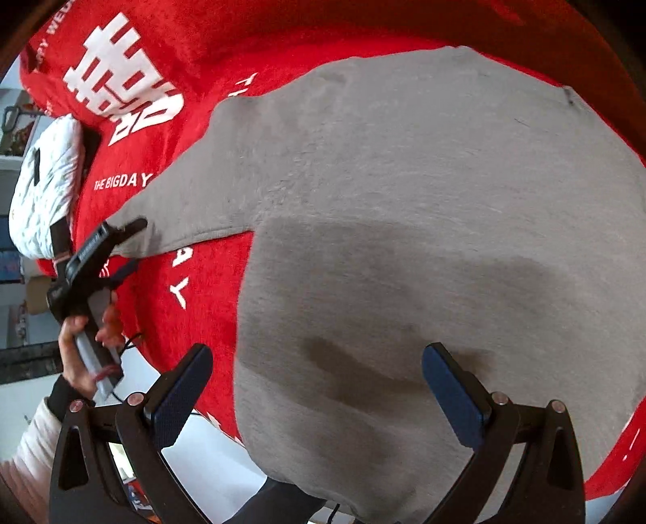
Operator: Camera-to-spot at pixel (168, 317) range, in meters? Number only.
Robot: 0.240
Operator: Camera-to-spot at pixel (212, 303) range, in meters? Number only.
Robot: 0.210
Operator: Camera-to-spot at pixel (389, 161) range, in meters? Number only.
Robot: 0.150
